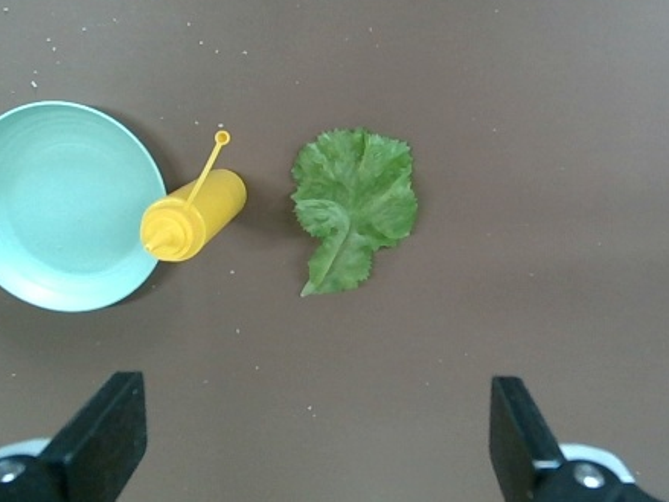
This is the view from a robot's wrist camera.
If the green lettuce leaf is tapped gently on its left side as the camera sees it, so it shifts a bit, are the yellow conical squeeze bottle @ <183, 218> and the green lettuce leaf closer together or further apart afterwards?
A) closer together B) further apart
B)
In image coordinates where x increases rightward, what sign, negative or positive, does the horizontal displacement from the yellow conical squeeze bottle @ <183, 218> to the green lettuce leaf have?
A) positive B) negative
A)
